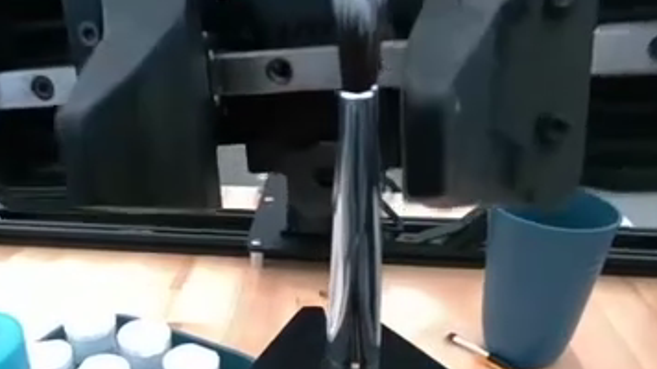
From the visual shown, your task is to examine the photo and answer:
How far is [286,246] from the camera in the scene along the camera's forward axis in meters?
0.580

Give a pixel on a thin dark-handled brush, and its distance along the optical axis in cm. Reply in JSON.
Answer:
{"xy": [353, 176], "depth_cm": 7.4}

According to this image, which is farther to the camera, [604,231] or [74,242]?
[74,242]

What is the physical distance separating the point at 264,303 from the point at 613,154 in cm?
40.1

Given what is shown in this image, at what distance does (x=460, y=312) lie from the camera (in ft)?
1.688

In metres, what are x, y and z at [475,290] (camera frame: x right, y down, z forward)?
(0.132, 0.097, 0.548)

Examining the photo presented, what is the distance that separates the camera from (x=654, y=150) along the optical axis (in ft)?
0.474

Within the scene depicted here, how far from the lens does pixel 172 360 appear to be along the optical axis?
28.0cm

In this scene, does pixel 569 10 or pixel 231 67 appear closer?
pixel 569 10

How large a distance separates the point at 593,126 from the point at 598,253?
287 mm

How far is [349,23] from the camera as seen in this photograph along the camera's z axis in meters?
0.071

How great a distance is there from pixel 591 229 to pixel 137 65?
0.360 metres

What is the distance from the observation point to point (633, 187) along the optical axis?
0.143m

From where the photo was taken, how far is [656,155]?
0.144m

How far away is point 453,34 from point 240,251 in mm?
514

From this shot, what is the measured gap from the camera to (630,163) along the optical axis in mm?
144

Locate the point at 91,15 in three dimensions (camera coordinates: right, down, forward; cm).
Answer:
(-5.2, -3.7, 12.8)

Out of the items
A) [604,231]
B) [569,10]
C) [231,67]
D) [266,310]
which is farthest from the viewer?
[266,310]
